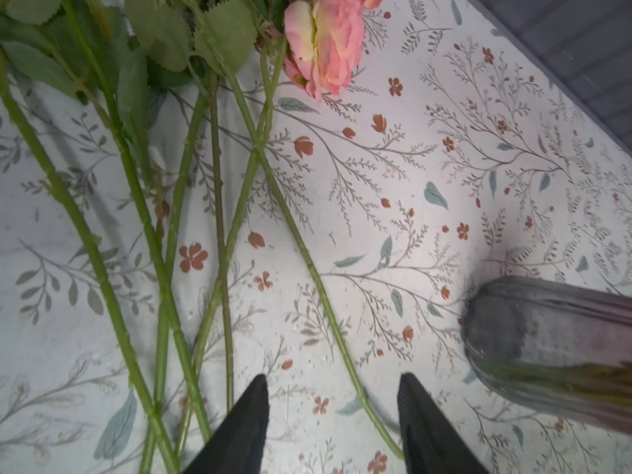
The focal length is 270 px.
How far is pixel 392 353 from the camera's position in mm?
212

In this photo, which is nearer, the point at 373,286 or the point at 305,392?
the point at 305,392

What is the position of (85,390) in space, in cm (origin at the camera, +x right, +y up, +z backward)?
(-12.0, -7.5, -14.7)

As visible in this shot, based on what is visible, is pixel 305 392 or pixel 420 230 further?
pixel 420 230

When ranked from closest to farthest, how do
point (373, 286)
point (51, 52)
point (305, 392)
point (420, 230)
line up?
point (51, 52) < point (305, 392) < point (373, 286) < point (420, 230)

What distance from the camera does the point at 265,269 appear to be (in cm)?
18.4

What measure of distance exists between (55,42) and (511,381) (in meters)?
0.355

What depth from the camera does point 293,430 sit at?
0.181 meters

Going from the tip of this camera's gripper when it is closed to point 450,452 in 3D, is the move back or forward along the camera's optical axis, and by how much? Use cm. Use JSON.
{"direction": "back", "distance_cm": 3.5}

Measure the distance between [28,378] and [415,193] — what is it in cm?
27.0

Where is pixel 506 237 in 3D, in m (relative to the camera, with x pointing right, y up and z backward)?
(0.206, -0.001, -0.273)

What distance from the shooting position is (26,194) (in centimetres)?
14.6

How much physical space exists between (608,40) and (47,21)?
21.36 inches

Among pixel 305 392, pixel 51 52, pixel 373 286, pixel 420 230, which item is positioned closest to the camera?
pixel 51 52

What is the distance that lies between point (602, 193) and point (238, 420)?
526 mm

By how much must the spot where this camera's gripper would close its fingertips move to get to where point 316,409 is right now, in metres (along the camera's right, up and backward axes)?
(-0.005, -0.063, -0.094)

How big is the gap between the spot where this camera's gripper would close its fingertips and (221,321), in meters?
0.101

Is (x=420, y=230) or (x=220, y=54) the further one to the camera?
(x=420, y=230)

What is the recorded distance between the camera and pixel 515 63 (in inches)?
11.91

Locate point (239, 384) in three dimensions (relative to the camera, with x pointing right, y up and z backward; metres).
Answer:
(-0.048, -0.088, -0.172)

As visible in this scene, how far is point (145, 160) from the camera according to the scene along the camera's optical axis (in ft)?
0.467

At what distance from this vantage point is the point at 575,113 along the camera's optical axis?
34.4cm

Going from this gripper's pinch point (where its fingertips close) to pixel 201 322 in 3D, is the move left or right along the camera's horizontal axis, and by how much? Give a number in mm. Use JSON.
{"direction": "left", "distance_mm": 75}

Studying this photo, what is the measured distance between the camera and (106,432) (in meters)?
0.148

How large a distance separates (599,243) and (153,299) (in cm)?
52.0

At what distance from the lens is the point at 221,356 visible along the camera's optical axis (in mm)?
170

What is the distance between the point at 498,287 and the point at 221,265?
0.750 feet
